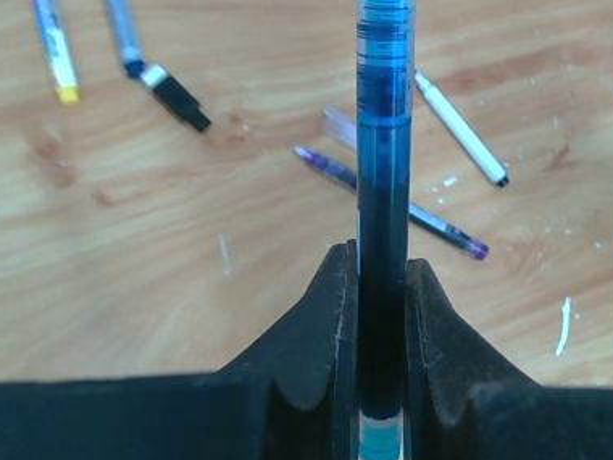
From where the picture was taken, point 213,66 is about 346 mm away.
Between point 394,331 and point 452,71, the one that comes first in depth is point 394,331.
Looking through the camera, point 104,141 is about 332 mm away.
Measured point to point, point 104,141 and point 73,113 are 21 mm apart.
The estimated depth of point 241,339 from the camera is 327 mm.
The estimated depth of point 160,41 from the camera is 344 mm.
